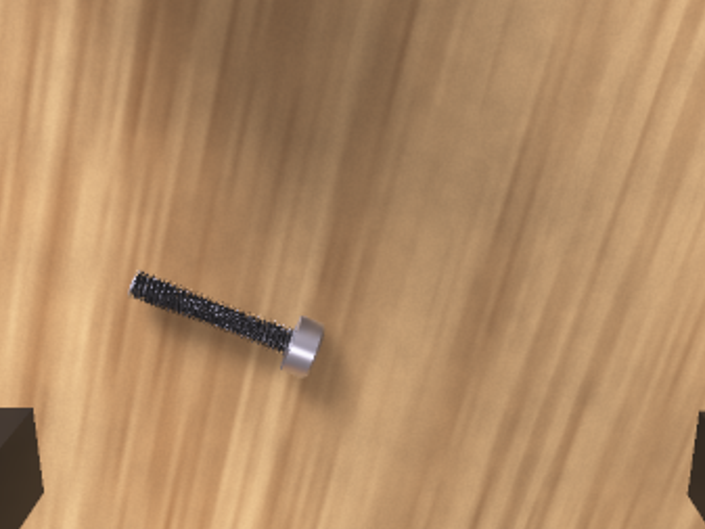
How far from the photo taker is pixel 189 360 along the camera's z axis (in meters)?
0.226

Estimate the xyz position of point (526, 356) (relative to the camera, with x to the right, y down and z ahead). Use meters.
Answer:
(0.047, 0.025, 0.226)

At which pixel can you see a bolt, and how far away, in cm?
[212, 310], 21.1 cm

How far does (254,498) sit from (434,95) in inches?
4.86

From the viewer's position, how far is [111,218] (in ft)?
0.703

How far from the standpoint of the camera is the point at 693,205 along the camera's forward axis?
0.701ft

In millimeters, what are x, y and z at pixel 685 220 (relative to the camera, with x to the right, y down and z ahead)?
(86, -11, 215)

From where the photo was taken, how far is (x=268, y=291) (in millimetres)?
220

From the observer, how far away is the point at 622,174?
21.1cm

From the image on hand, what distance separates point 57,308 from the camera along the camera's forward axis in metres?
0.221

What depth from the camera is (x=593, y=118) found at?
20.7 centimetres

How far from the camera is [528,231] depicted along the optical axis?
0.215 m
